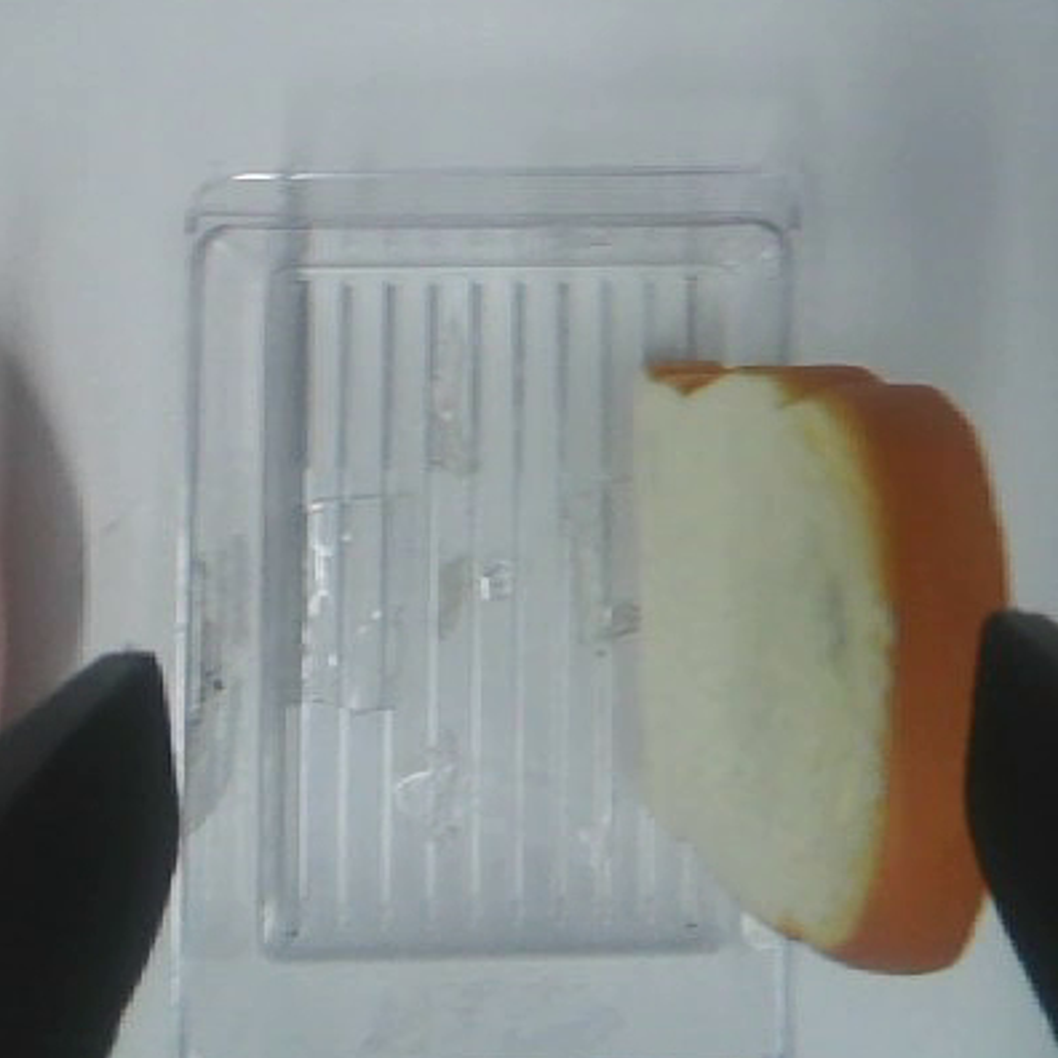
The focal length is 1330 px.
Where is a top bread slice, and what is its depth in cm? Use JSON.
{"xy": [824, 551], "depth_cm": 22.4}
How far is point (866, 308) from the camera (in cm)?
34.0
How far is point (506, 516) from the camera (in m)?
0.339
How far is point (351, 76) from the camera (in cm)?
33.9
